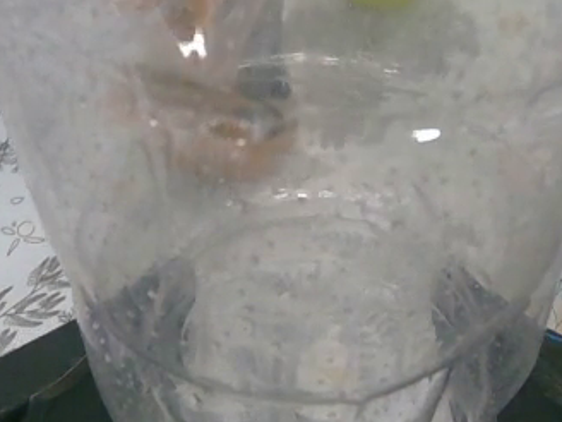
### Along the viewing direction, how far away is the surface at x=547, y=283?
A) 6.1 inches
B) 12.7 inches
B)

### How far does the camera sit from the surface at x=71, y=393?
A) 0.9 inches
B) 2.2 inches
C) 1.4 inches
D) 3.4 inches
D)

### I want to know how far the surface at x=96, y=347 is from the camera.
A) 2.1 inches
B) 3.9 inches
B)

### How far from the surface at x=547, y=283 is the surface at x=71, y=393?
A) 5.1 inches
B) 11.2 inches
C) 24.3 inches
B)

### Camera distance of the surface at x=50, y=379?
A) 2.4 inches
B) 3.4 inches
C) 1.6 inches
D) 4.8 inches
B)

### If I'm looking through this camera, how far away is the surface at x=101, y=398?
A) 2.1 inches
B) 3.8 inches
B)

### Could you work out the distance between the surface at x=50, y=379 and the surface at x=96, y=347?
0.5 inches

